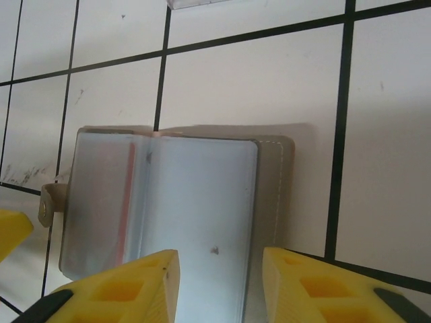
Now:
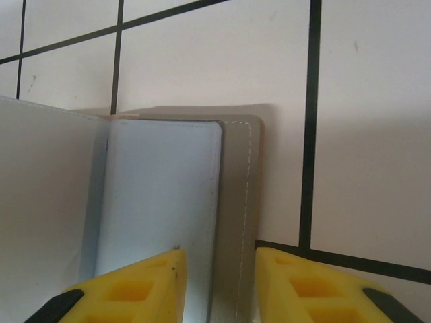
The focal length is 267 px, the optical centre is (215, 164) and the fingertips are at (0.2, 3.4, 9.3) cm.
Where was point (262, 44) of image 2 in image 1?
[297, 77]
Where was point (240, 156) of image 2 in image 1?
[273, 171]
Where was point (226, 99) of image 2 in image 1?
[262, 121]
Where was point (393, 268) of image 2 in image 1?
[420, 284]
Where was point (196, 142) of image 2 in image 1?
[235, 158]
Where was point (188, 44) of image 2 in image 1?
[229, 72]
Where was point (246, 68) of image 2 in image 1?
[281, 95]
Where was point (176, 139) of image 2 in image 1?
[217, 156]
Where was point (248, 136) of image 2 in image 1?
[280, 154]
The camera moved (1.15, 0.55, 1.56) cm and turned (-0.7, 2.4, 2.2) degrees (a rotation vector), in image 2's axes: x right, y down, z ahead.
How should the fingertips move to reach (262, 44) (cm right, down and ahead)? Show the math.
Match in image 1: (297, 77)
Lens distortion: small
With the camera's turn undone = (297, 77) rotated by (0.7, -2.4, -2.2) degrees = (282, 72)
Parallax in y = 72 - 44 = 28 px
Pixels from centre = 72 - 164 = -92 px
Depth = (focal length · move down - pixels from centre · move ahead) / parallax = (267 · 0.55 - (-92) · 1.56) / 28 = (146.85 - (-143.52)) / 28 = 290.37 / 28 = 10.4 cm
Right of the camera = (x - centre x) · depth / focal length = (262 - 215) · 10.4 / 267 = 1.8 cm
Down from the camera = (y - centre y) · depth / focal length = (44 - 164) · 10.4 / 267 = -4.7 cm
Offset = (right, down, depth) - fingertips = (1.8, -4.7, 10.4) - (0.2, 3.4, 9.3) = (1.6, -8.1, 1.1) cm
Would the fingertips close on that exact spot? no
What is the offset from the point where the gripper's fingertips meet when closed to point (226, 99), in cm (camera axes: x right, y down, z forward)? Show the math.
Match in image 1: (262, 121)
Lens distortion: small
With the camera's turn undone = (262, 121) rotated by (0.7, -2.4, -2.2) degrees = (249, 116)
Parallax in x = 249 - 226 = 23 px
Pixels from centre = 249 - 215 = 34 px
Depth = (focal length · move right - pixels from centre · move ahead) / parallax = (267 · 1.15 - 34 · 1.56) / 23 = (307.05 - 53.04) / 23 = 254.01 / 23 = 11.0 cm
Right of the camera = (x - centre x) · depth / focal length = (226 - 215) · 11.0 / 267 = 0.5 cm
Down from the camera = (y - centre y) · depth / focal length = (99 - 164) · 11.0 / 267 = -2.7 cm
Offset = (right, down, depth) - fingertips = (0.5, -2.7, 11.0) - (0.2, 3.4, 9.3) = (0.3, -6.1, 1.7) cm
Would the fingertips close on that exact spot? no
